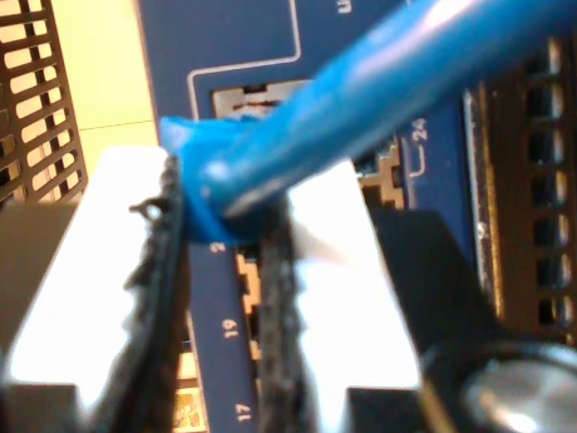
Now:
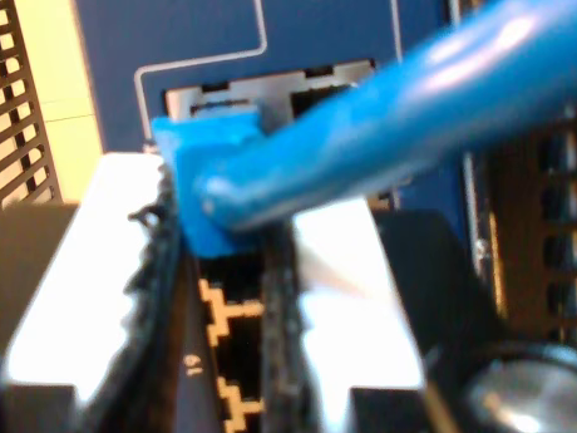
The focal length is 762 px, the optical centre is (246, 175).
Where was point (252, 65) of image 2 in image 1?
[288, 71]
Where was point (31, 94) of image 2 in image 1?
[67, 101]
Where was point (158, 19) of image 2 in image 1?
[209, 30]
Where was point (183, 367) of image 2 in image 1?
[221, 331]
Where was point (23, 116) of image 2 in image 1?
[58, 122]
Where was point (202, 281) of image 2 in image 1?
[239, 257]
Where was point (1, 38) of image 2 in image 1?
[40, 47]
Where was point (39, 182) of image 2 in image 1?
[72, 185]
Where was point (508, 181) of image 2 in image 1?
[504, 170]
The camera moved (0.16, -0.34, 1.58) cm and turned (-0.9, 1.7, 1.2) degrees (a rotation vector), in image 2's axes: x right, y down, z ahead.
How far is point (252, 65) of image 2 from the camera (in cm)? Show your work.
In image 1: (288, 71)
Lens distortion: small
Corrected for the turn = (288, 71) rotated by (0.9, -1.7, -1.2) degrees = (263, 58)
Shift in x = 263 - 252 = 11 px
Pixels from centre = 263 - 246 = 17 px
Depth = (focal length * move right - pixels from centre * move ahead) / shift = (762 * 0.16 - 17 * 1.58) / 11 = (121.92 - 26.86) / 11 = 95.06 / 11 = 8.6 cm
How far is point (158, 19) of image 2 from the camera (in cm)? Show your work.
In image 1: (209, 30)
Lens distortion: small
Corrected for the turn = (209, 30) rotated by (0.9, -1.7, -1.2) degrees = (183, 18)
Shift in x = 183 - 158 = 25 px
Pixels from centre = 183 - 246 = -63 px
Depth = (focal length * move right - pixels from centre * move ahead) / shift = (762 * 0.16 - (-63) * 1.58) / 25 = (121.92 - (-99.54)) / 25 = 221.46 / 25 = 8.9 cm
